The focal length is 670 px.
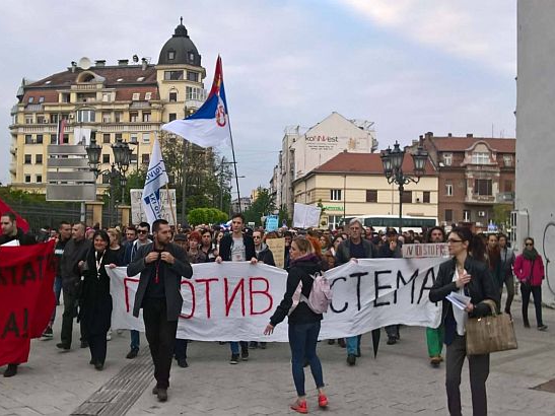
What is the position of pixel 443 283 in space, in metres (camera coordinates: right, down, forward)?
(1.44, 0.66, 5.89)

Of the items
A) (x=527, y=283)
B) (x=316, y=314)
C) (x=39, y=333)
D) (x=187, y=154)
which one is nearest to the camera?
(x=316, y=314)

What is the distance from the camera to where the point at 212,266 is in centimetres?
968

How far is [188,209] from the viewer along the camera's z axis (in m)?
50.8

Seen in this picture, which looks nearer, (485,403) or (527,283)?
(485,403)

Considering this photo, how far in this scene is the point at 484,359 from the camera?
5731mm

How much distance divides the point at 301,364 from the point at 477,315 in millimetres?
1988

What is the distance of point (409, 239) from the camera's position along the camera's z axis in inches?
701

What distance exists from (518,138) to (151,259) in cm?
1550

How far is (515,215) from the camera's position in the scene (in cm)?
2035

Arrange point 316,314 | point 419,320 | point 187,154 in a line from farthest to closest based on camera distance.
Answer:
point 187,154 > point 419,320 > point 316,314

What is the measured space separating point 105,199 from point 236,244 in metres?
60.0

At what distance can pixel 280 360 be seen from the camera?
9476mm

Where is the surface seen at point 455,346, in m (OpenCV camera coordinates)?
(1.52, 1.18, 5.81)

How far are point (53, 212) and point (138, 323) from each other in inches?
497

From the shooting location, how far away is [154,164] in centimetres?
1373

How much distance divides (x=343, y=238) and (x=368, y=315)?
2.49 m

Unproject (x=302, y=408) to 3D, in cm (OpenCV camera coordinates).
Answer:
(25, 200, 672)

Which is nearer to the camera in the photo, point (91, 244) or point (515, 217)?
point (91, 244)

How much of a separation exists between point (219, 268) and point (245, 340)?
1.09m

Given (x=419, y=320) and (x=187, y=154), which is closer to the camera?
(x=419, y=320)

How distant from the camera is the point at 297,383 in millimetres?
6835

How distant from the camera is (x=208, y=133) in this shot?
1296cm
